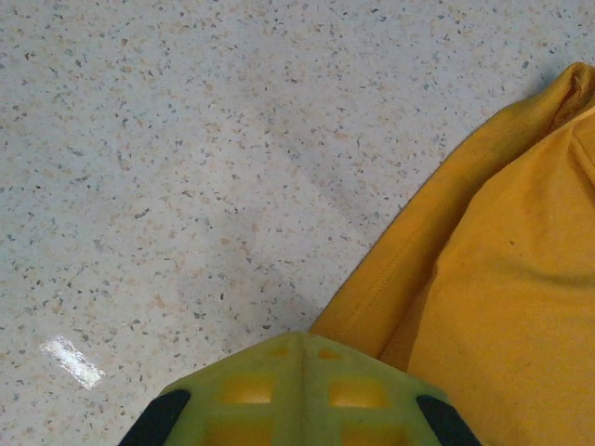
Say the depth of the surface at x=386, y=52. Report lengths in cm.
The surface at x=386, y=52 sits about 20.5 centimetres away.

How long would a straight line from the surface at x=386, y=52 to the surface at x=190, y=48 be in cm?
I'd say 10.8 centimetres.

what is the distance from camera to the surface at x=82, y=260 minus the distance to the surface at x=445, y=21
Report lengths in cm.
-3.7 centimetres, approximately.

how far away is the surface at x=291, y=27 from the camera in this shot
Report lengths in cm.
Its depth is about 19.5 centimetres.

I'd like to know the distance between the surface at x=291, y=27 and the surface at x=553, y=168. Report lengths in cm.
~17.3 centimetres

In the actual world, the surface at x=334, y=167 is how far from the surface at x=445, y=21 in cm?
It comes to 11.2 centimetres.

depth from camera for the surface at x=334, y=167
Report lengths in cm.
It's roughly 19.8 centimetres from the lens.

